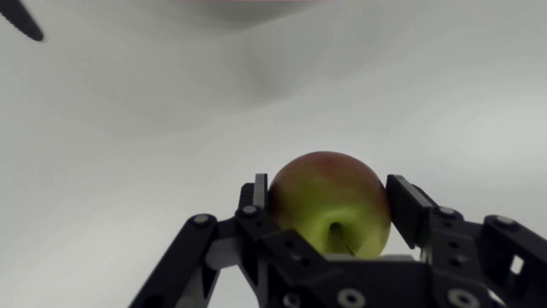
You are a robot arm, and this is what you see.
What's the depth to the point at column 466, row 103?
264 mm

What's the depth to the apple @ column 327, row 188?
136 mm

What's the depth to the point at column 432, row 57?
241 mm

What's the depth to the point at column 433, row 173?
294 mm

